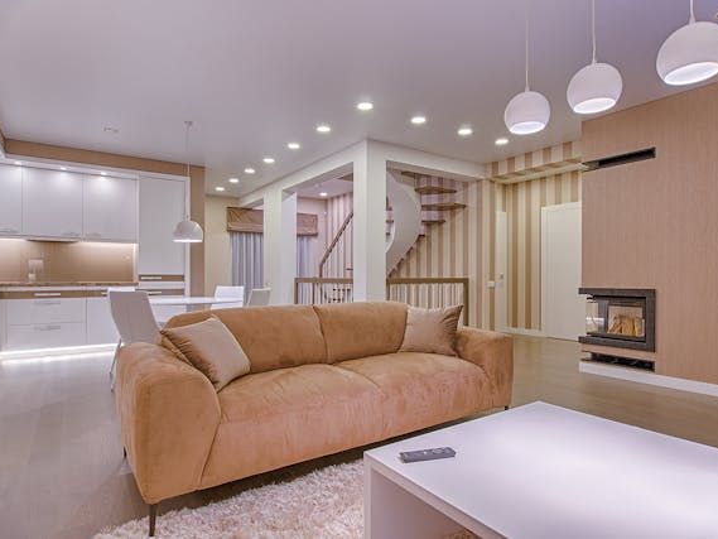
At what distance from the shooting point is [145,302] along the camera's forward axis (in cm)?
353

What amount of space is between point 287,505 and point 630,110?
4717mm

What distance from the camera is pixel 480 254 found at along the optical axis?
658 cm

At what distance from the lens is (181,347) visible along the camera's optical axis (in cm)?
228

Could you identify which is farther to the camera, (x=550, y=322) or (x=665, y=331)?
(x=550, y=322)

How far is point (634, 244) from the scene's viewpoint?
169 inches

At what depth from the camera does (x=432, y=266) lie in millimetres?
7588

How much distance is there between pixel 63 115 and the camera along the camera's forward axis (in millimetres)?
4619

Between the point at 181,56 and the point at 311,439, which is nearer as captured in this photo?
the point at 311,439

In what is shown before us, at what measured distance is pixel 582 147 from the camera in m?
4.70

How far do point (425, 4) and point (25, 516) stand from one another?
3.41 meters

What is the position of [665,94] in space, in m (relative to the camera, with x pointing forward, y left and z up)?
(3.97, -2.86, 1.63)

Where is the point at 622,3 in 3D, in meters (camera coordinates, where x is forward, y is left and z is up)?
(2.68, -1.65, 1.67)

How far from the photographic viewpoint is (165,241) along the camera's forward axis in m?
6.44

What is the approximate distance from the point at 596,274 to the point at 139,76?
4843 millimetres

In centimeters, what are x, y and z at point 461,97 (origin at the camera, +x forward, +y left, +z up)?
(413, -98, 165)

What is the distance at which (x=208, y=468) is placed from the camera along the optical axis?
1872 mm

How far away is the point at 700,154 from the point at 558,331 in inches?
140

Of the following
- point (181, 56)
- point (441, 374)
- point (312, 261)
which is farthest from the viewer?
point (312, 261)

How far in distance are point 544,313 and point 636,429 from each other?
556cm

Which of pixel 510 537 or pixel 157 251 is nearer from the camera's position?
pixel 510 537

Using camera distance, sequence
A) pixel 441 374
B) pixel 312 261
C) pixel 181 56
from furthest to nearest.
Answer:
1. pixel 312 261
2. pixel 181 56
3. pixel 441 374

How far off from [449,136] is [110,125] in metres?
3.96
